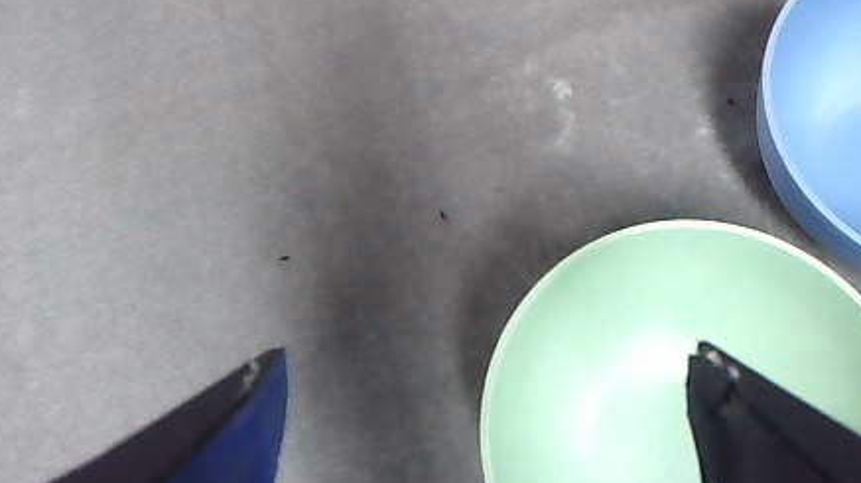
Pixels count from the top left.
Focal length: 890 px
<question>Q: in the gripper's own frame, how should the end effector translate to align with the green bowl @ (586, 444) (centimeters)?</question>
<answer>Correction is 3.9cm to the right and 14.9cm down.</answer>
<question>How much more forward travel do the fingers need to be level with the green bowl (centimeters)?</question>
<answer>Still 18.8cm.</answer>
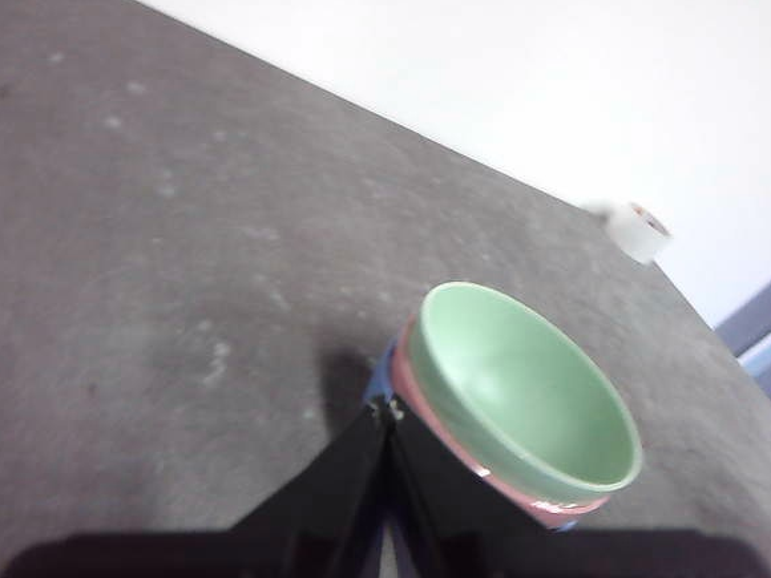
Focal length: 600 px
<question>How much more forward travel do the fingers need to be level with the green bowl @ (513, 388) (centimeters)?</question>
<answer>Still 25.3cm.</answer>
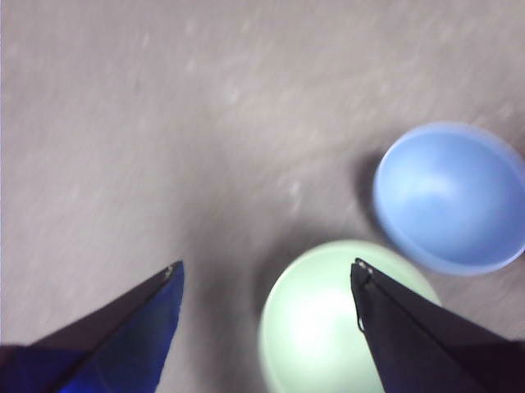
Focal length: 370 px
<question>How much more forward travel do the fingers need to be level with the green bowl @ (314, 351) (centimeters)?</question>
<answer>Still 16.8cm.</answer>
